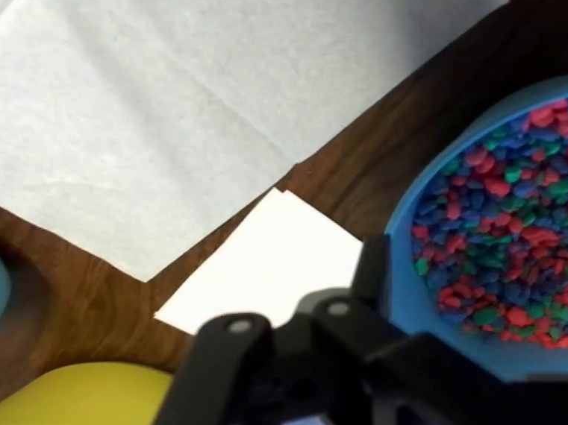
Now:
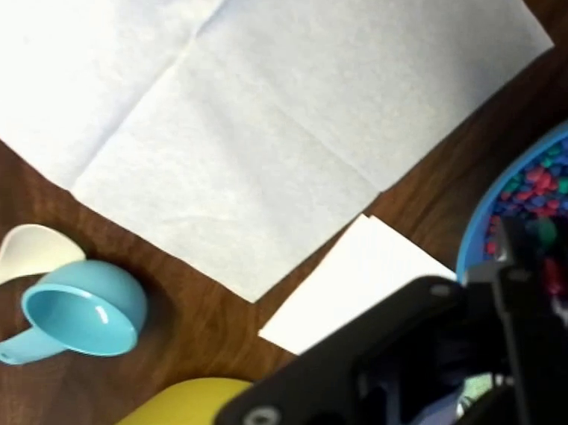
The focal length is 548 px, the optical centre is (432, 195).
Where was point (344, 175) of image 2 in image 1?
[252, 142]
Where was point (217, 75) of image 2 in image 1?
[81, 9]
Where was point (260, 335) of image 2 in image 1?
[156, 317]
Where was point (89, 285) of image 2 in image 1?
out of view
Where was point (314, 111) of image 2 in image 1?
[212, 63]
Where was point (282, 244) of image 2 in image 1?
[179, 219]
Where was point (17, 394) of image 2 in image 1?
out of view
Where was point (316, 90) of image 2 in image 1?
[213, 36]
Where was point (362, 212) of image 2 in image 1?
[274, 185]
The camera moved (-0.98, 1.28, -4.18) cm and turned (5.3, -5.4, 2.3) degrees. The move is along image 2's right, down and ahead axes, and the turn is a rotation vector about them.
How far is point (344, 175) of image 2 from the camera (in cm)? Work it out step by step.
In image 1: (252, 142)
Lens distortion: small
Without the rotation = (252, 142) rotated by (-5.3, 5.4, -2.3) degrees = (307, 200)
Disparity in x = 307 - 344 = -37 px
Pixels from centre = 307 - 432 = -125 px
Depth = (focal length * move right - pixels from centre * move ahead) / disparity = (548 * (-0.98) - (-125) * (-4.18)) / (-37) = (-537.04 - 522.5) / (-37) = -1059.54 / (-37) = 28.6 cm
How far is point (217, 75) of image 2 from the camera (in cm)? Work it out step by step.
In image 1: (81, 9)
Lens distortion: small
Without the rotation = (81, 9) rotated by (-5.3, 5.4, -2.3) degrees = (152, 84)
Disparity in x = 152 - 217 = -65 px
Pixels from centre = 152 - 432 = -280 px
Depth = (focal length * move right - pixels from centre * move ahead) / disparity = (548 * (-0.98) - (-280) * (-4.18)) / (-65) = (-537.04 - 1170.4) / (-65) = -1707.44 / (-65) = 26.3 cm
